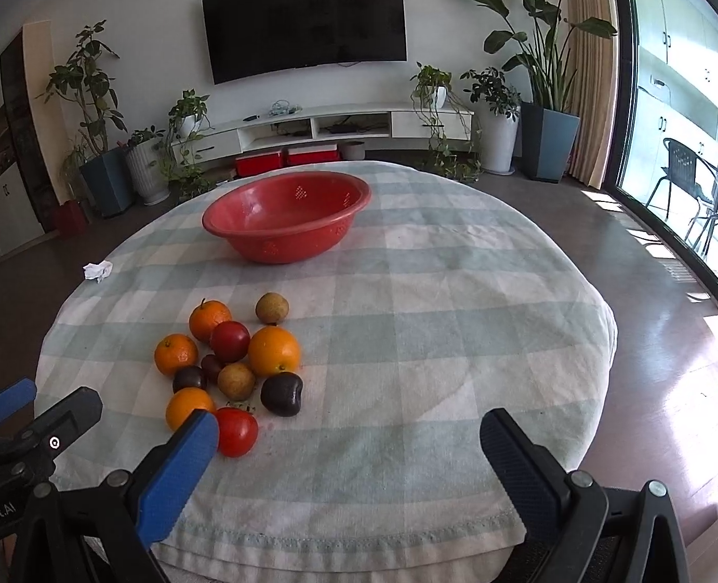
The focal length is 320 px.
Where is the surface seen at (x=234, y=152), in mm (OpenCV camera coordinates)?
(-806, -929, 1846)

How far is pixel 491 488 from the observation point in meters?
0.14

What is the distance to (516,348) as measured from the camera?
0.740 ft

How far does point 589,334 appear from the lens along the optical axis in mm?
229

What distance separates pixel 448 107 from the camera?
1.73 meters

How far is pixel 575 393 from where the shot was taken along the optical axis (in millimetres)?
186

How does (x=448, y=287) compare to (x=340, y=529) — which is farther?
(x=448, y=287)

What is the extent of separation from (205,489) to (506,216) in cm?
45.7

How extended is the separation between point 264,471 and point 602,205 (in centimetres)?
250.8

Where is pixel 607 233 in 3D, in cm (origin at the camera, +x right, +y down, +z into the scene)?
(143.9, -37.6, 142.1)

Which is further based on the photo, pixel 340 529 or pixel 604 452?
pixel 604 452

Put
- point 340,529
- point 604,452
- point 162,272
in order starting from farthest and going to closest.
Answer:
point 604,452
point 162,272
point 340,529

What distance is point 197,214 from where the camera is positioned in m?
0.49

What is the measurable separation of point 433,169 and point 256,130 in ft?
4.07

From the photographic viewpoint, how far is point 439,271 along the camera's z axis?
1.006 ft

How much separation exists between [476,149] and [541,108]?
22.07 inches

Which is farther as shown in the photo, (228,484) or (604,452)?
(604,452)

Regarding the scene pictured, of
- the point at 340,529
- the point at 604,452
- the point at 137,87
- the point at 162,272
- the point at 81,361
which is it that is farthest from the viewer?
the point at 137,87

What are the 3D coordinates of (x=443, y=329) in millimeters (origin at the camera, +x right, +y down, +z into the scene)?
(68, 30, 247)

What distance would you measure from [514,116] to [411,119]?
26.15 inches

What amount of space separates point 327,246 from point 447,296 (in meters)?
0.13

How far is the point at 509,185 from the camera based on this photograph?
71.18 inches

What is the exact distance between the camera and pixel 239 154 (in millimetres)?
2001
